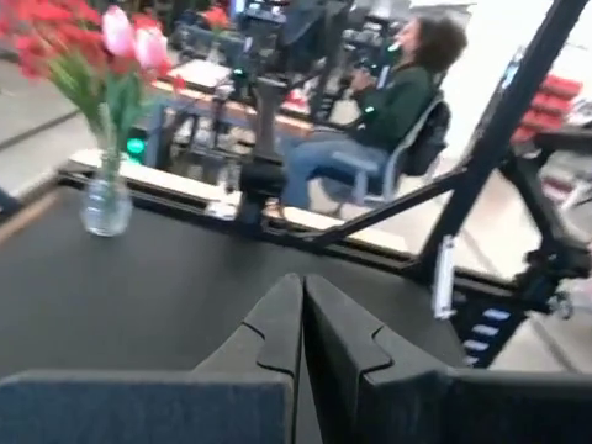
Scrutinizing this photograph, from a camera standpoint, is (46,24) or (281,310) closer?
(281,310)

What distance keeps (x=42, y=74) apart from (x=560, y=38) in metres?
0.70

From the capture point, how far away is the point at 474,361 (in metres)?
0.88

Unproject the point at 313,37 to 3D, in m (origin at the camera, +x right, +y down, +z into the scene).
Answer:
(0.020, -0.214, 0.466)

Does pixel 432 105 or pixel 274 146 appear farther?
pixel 432 105

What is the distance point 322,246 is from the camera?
78.4 centimetres

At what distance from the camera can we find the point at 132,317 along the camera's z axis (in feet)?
1.65

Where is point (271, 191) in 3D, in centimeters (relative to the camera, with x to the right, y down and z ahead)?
(-4.5, -5.5, 73.3)

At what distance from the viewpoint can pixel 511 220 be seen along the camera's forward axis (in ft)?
12.36

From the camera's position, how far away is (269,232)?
764 millimetres

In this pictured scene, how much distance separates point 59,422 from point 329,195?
7.069 ft

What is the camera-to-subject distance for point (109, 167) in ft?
1.93

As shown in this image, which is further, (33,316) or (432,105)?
(432,105)

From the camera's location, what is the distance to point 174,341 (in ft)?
1.62

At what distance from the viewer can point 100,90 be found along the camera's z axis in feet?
1.68

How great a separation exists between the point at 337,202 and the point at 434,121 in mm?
641

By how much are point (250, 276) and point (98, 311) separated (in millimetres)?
243

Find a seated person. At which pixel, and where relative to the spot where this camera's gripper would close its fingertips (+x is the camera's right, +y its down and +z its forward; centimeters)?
(395, 105), offset (46.2, -56.9, 180.9)
